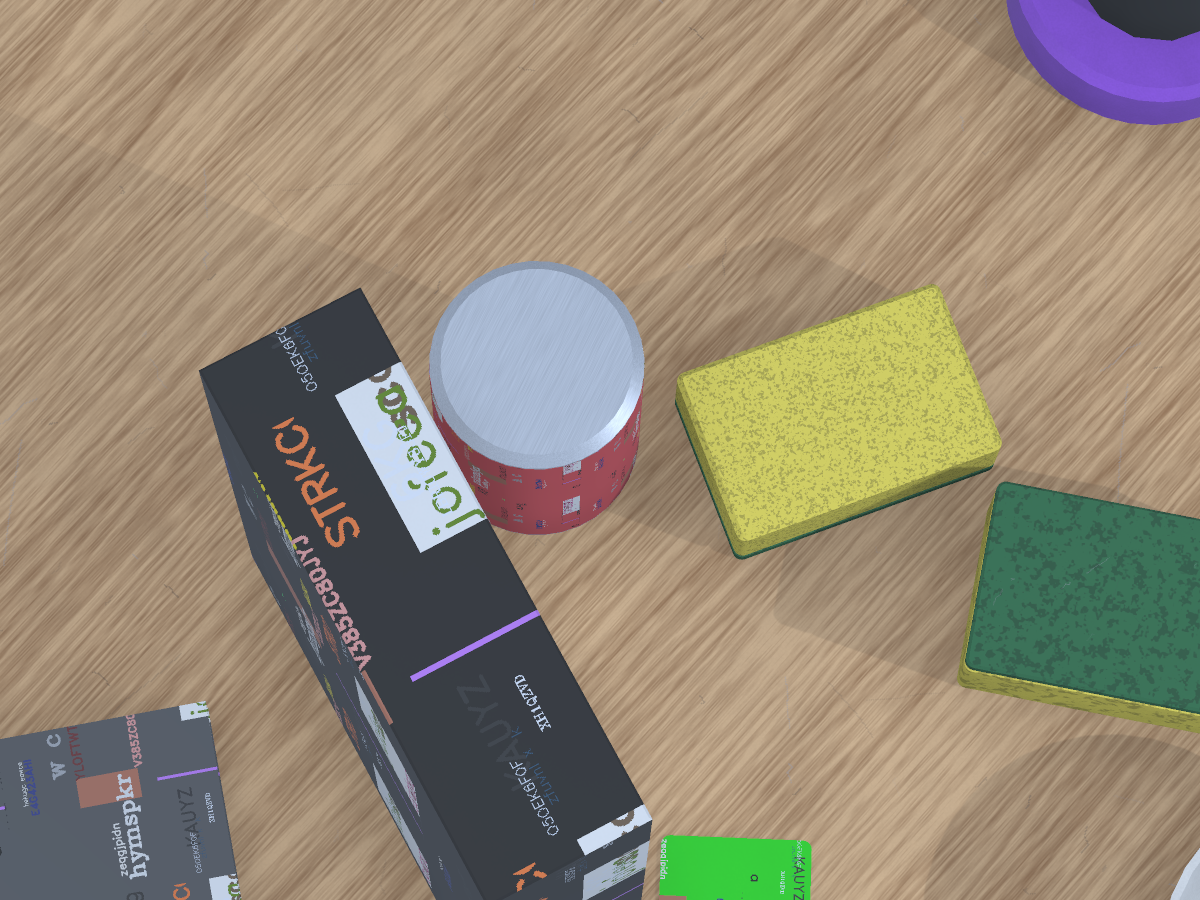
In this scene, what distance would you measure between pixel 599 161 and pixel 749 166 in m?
0.056

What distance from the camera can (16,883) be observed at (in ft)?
5.308

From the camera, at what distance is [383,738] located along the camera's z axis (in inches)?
56.82

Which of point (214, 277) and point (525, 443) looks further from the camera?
point (214, 277)

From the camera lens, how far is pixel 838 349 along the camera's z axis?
1647mm

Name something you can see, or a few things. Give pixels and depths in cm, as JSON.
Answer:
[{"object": "can", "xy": [539, 394], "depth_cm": 156.3}]

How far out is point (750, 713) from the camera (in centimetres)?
164.9

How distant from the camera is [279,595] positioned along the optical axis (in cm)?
161.4

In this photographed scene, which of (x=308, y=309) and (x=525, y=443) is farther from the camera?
(x=308, y=309)

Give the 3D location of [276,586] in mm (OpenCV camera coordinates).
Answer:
(-113, 48, 1603)

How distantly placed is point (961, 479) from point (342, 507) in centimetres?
34.5

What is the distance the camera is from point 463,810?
1.372 meters

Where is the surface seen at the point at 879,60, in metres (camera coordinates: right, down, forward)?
(0.105, -0.146, 1.709)

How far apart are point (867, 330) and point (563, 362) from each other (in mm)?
138

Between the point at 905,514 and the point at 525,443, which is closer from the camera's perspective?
the point at 525,443

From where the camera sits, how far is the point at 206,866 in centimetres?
162.0

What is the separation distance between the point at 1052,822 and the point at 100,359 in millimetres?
386

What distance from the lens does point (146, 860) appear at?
5.316 feet
